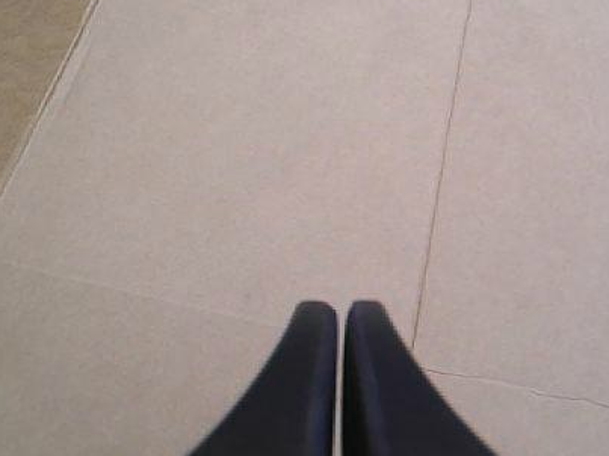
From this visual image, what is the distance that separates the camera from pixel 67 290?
12.58 inches

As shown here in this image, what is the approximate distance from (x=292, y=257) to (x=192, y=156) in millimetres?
69

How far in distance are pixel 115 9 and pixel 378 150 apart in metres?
0.157

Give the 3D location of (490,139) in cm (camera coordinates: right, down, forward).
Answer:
(8.6, -4.1, 34.0)

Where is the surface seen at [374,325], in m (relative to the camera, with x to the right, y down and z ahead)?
(0.010, 0.014, 0.112)

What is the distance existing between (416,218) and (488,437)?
0.303 ft

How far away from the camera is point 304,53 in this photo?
365 millimetres

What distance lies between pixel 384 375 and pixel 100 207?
26.0cm

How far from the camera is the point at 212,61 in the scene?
1.196 feet

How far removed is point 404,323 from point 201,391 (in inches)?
3.31

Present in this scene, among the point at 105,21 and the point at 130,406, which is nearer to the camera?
the point at 130,406

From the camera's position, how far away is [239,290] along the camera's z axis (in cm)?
31.5

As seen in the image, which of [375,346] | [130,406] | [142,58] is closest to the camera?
[375,346]

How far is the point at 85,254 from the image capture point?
32.6 cm

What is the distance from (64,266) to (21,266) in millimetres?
18

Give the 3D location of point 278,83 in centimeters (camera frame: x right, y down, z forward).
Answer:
(-1.3, -7.0, 35.7)

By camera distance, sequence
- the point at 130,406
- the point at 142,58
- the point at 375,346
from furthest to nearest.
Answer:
the point at 142,58
the point at 130,406
the point at 375,346

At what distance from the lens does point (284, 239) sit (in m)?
0.324

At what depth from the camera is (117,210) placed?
1.094 ft

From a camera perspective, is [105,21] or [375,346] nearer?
[375,346]

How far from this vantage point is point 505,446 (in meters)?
0.286

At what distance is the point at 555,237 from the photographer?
32.0 cm

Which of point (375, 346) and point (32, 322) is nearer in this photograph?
point (375, 346)
